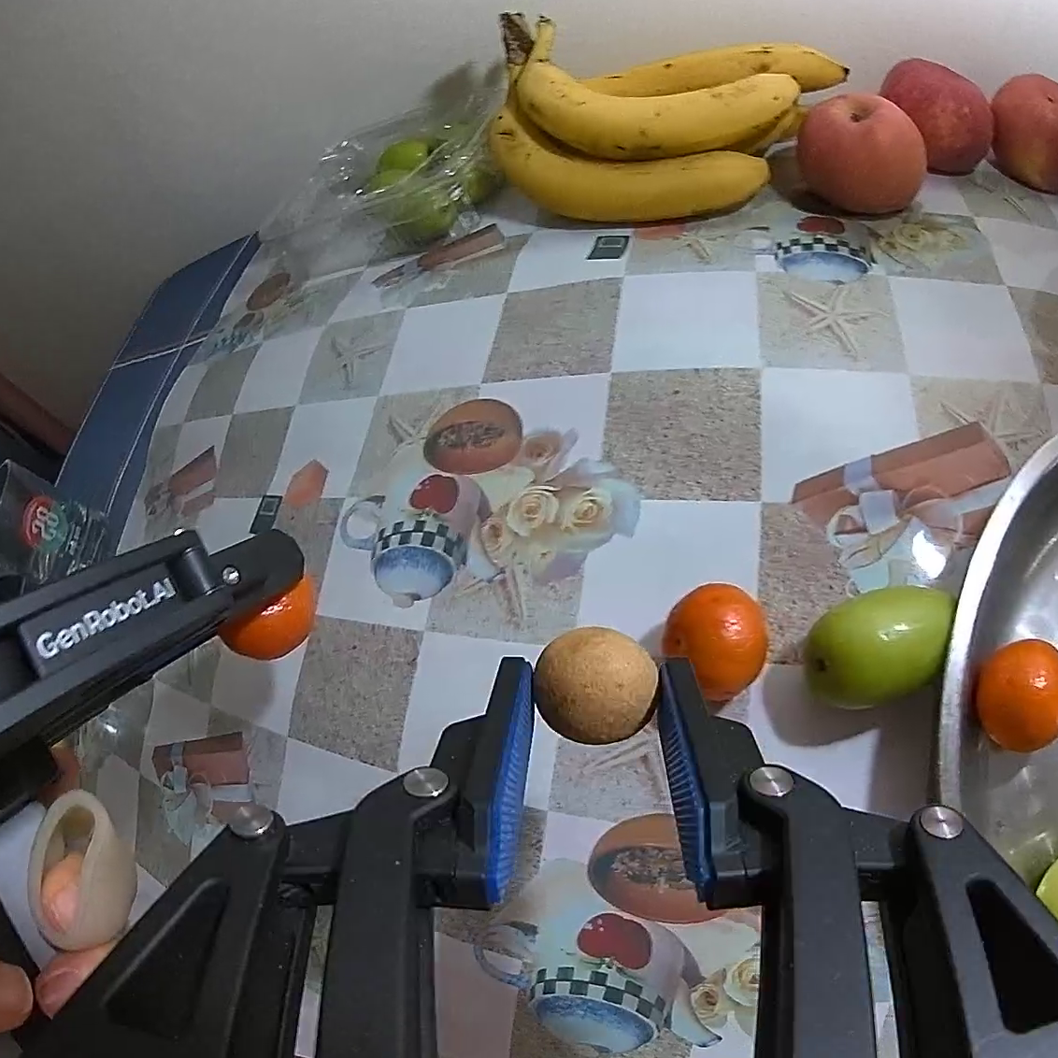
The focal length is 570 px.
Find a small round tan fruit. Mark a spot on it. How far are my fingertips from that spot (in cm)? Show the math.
Where the fingertips would meet: pixel (593, 685), depth ≈ 12.9 cm
Small round tan fruit: pixel (597, 685), depth ≈ 11.0 cm
Forward = object depth - fingertip depth = 11.0 - 12.9 = -1.9 cm
Right of the fingertips ≈ 0.1 cm
Down from the fingertips ≈ -0.6 cm
Straight-line distance = sqrt(forward^2 + right^2 + down^2) = sqrt((-1.9)^2 + 0.1^2 + (-0.6)^2) = 2.0 cm
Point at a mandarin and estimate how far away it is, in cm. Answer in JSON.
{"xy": [1024, 694], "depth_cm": 13.1}
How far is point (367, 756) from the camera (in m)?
0.22
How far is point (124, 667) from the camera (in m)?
0.07
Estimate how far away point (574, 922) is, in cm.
16.8
